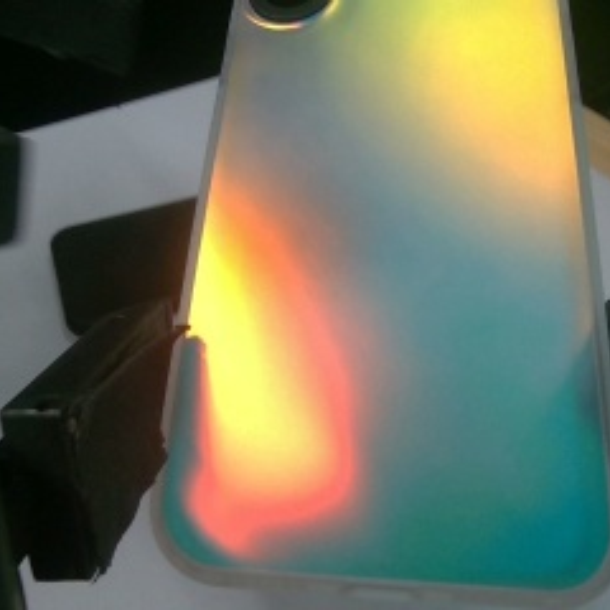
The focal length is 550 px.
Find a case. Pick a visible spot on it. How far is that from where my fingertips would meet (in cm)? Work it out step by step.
Where the fingertips would meet: pixel (370, 345), depth ≈ 11.2 cm
Case: pixel (400, 316), depth ≈ 8.7 cm
Forward = object depth − fingertip depth = 8.7 − 11.2 = -2.5 cm
Right of the fingertips ≈ 0.3 cm
Down from the fingertips ≈ -0.6 cm
Straight-line distance = √(forward² + right² + down²) = √((-2.5)² + 0.3² + (-0.6)²) = 2.6 cm
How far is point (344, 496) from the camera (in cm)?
8.0
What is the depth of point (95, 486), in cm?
6.2
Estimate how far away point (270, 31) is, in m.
0.109
